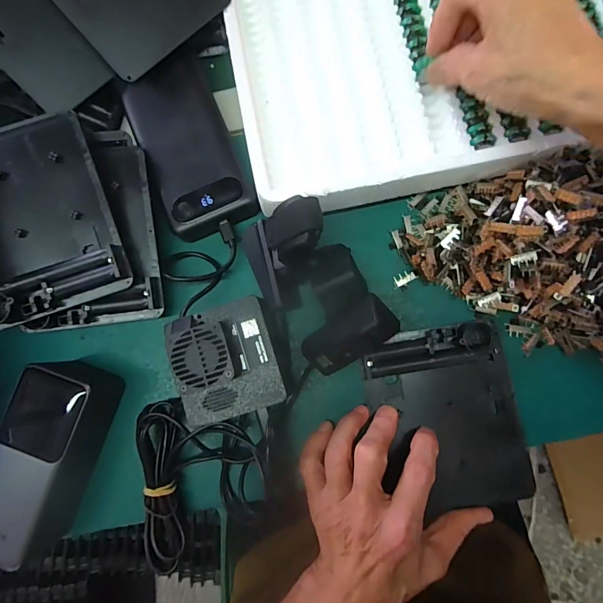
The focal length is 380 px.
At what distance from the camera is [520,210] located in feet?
0.88

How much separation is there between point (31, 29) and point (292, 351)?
1.010 ft

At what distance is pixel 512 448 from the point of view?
10.90 inches

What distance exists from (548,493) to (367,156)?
42.42 inches

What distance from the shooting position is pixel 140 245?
292 millimetres

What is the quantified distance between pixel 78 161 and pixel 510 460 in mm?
381

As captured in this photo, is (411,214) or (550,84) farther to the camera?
(411,214)

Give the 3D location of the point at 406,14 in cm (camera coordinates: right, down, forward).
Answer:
(8.3, -22.8, 29.9)

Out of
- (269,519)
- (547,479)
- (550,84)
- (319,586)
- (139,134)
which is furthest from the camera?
(547,479)

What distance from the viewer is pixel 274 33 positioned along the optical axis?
1.052 feet

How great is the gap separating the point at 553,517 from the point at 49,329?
1184mm

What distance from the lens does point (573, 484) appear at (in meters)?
0.95

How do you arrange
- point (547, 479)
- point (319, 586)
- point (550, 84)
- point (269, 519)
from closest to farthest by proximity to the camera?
1. point (550, 84)
2. point (319, 586)
3. point (269, 519)
4. point (547, 479)

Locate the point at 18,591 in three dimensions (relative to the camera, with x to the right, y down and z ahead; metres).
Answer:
(-0.535, 0.548, 0.711)

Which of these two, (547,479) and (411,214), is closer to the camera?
(411,214)

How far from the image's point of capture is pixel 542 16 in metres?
0.20

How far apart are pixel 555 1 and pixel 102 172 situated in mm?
303

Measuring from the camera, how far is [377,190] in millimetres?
276

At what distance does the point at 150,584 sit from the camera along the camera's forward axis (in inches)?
31.46

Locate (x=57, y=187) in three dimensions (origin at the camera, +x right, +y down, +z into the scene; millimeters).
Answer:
(-174, -81, 269)

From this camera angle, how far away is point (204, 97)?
1.026ft

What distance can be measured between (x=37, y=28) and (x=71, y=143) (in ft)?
0.30

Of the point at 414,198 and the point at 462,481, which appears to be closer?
the point at 462,481
